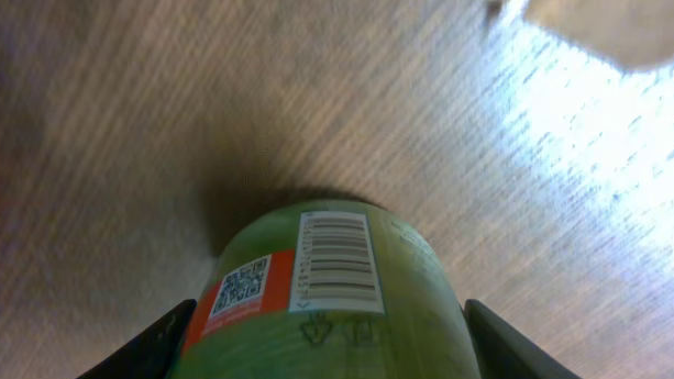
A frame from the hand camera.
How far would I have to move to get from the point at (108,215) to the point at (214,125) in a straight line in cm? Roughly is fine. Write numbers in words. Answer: four centimetres
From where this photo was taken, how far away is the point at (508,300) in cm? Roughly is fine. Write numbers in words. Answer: twelve centimetres
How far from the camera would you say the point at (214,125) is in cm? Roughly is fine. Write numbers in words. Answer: nine centimetres
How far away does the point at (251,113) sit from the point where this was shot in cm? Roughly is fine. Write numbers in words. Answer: nine centimetres
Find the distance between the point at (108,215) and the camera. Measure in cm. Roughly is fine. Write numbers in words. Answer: ten centimetres
